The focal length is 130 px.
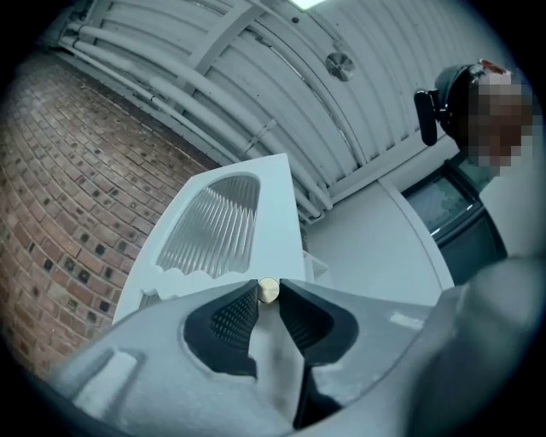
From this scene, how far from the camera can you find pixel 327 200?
120.2 centimetres

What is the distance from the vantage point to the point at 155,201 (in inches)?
19.93

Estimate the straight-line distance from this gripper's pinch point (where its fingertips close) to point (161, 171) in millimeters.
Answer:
851

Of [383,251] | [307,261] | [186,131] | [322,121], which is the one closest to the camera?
[307,261]

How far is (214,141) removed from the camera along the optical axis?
0.835 m

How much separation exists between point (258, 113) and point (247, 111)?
39.1 centimetres

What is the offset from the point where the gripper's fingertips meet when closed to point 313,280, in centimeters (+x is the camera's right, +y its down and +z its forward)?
(21.7, 29.2, 52.9)

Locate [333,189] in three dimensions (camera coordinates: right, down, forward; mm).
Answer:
(752, -328, 1481)

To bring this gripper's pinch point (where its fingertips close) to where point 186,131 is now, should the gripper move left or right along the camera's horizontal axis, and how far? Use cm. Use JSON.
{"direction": "left", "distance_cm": 69.3}

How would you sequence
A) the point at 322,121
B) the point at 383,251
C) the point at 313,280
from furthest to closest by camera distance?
the point at 322,121 > the point at 383,251 > the point at 313,280

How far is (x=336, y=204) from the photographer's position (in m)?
1.511

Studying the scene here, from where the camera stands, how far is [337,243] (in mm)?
1264

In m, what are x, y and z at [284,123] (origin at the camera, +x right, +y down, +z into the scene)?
(0.119, -0.876, 1.055)

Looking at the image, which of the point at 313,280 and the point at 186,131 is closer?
the point at 313,280

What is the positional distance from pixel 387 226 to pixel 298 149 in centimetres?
116.3

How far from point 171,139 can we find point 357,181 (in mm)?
1787

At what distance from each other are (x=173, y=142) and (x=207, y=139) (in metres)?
0.256

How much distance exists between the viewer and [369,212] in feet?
3.778

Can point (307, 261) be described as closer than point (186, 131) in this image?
Yes

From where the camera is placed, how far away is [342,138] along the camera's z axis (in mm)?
1127

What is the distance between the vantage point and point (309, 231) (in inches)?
63.62

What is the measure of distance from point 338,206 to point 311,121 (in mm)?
997

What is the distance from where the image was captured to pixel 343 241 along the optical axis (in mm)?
1226

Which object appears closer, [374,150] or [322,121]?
[322,121]

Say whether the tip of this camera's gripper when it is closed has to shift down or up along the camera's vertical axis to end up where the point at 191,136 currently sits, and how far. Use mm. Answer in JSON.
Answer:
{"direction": "up", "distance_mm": 703}

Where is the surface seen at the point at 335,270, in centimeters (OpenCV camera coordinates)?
(62.1, 53.0, 112.9)

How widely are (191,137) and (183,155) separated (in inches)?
9.10
